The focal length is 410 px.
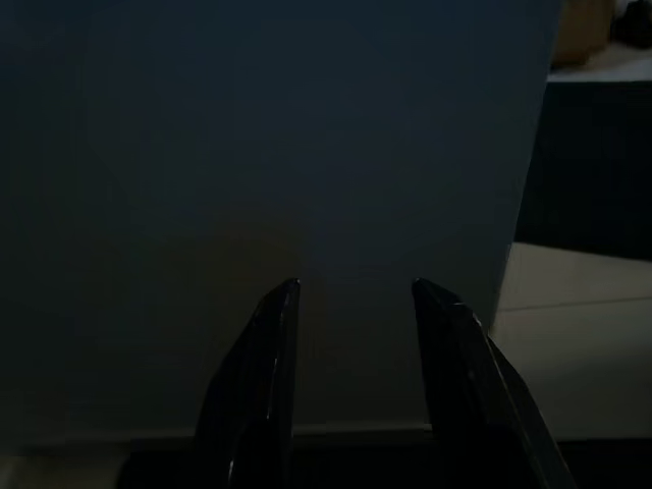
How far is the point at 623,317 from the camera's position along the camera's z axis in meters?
0.868

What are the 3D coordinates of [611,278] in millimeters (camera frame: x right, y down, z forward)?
(657, 71, 923)

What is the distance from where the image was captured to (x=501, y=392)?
0.069 metres

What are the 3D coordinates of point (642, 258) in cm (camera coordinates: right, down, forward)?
(73.4, 2.4, 93.0)

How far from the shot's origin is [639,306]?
87.5cm

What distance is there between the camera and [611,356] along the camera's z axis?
830 millimetres

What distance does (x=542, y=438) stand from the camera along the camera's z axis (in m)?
0.064

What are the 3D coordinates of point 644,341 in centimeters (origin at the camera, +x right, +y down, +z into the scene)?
(66.3, 19.5, 83.5)

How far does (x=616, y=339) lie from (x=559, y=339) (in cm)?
11.2

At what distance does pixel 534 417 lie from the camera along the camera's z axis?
0.067 meters

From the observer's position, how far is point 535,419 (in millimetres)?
67

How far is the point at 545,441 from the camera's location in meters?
0.064

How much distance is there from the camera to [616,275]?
0.925m
